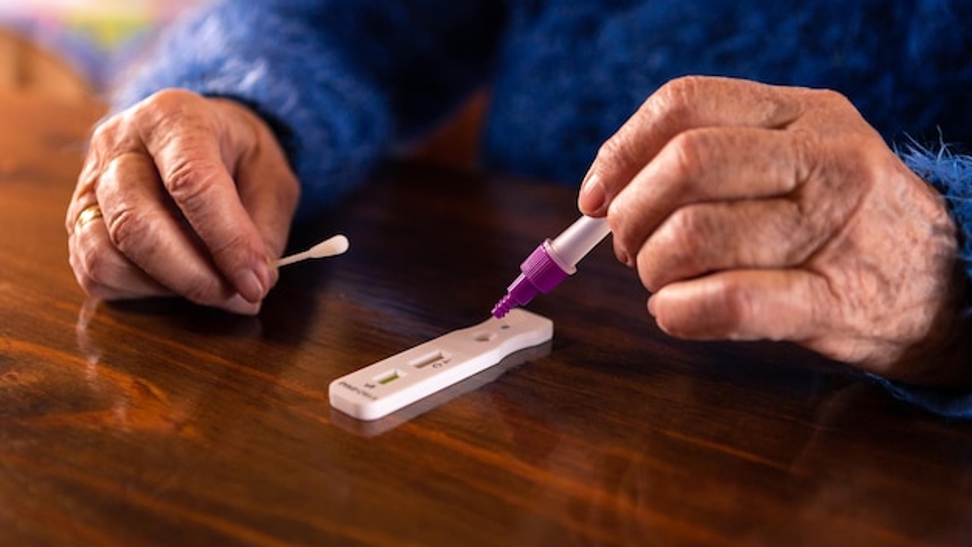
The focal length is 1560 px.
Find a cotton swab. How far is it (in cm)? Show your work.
Position in the image: (317, 250)
Endpoints: (274, 264), (347, 241)
Span in the image = √((347 − 274)² + (264 − 241)²) = 77 px
Actual span ≈ 2.2 cm
Distance from the camera = focal length × actual span / span in the image = 1560 × 2.2 / 77 = 44.6 cm
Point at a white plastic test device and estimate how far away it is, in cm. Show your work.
Position in the image: (435, 364)
Endpoints: (333, 406), (550, 320)
Span in the image = √((550 − 333)² + (406 − 320)²) = 233 px
Actual span ≈ 6.0 cm
Distance from the camera = focal length × actual span / span in the image = 1560 × 6.0 / 233 = 40.2 cm
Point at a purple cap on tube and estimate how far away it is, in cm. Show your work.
Position in the image: (531, 280)
Endpoints: (496, 316), (553, 258)
Span in the image = √((553 − 496)² + (316 − 258)²) = 81 px
Actual span ≈ 2.2 cm
Distance from the camera = focal length × actual span / span in the image = 1560 × 2.2 / 81 = 42.4 cm
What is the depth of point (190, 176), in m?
0.440
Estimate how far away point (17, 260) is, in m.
0.470
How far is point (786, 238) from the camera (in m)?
0.374
